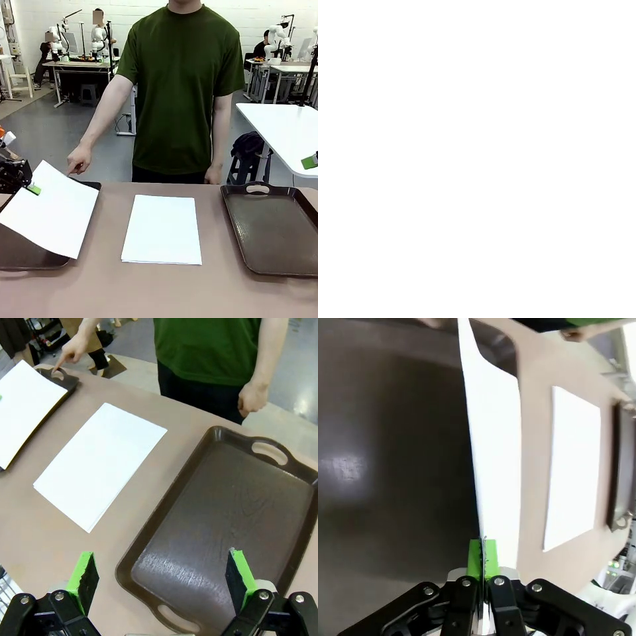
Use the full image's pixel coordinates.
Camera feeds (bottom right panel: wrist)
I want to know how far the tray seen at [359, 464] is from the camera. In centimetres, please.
20.0 cm
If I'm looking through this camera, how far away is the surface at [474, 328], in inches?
9.5 in
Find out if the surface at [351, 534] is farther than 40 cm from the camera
No
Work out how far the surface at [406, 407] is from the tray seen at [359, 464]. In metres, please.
0.072 m
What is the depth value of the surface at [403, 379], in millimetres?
216 mm
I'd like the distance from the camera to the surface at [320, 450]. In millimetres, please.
175 mm
